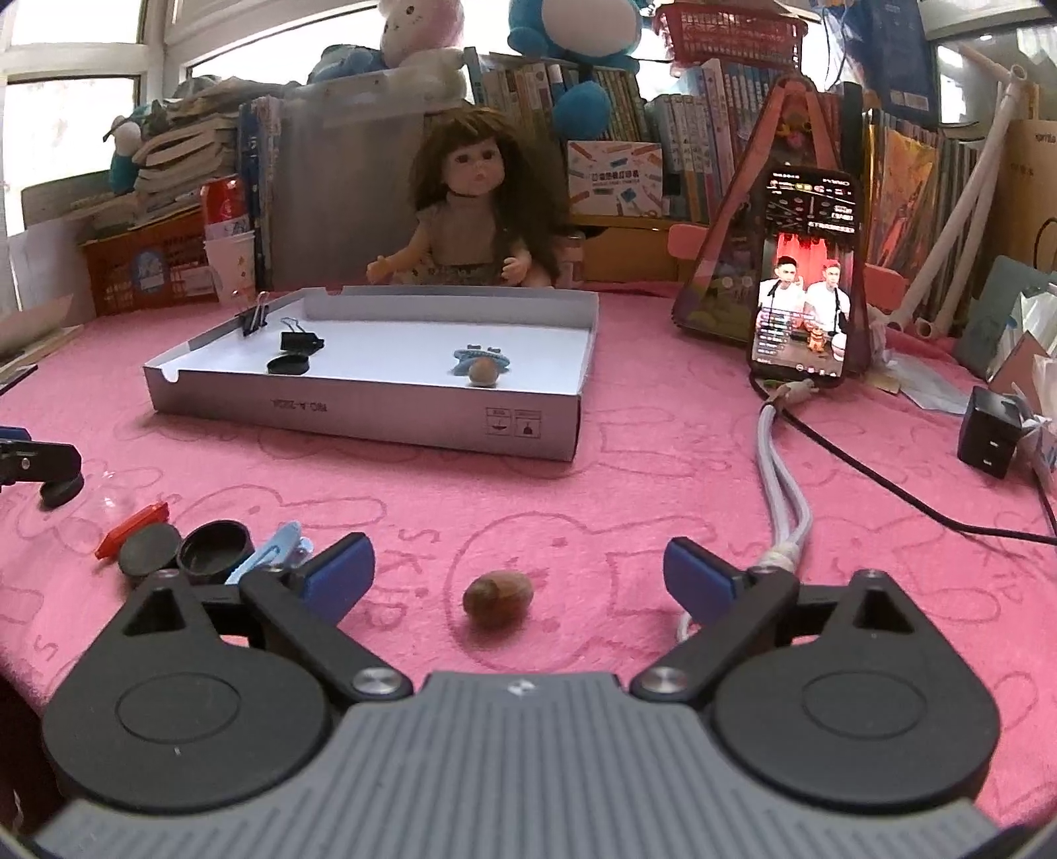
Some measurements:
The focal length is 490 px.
If the black binder clip were nudged slightly to the left in the image, would the gap between it and the brown nut at (497, 598) in the photo shrink? Answer: no
Someone directly in front of the camera, looking back at it, wants to face the black binder clip. Should they turn right or left? Answer: right
Plotting raw top-origin pixel (x, y) centers on a standard y-up chart, which point sits nearer the chart's bottom, the black binder clip or the brown nut at (497, 598)? Answer: the black binder clip
Would the brown nut at (497, 598) need a longer hook than the black binder clip to pull it in to the camera? Answer: no
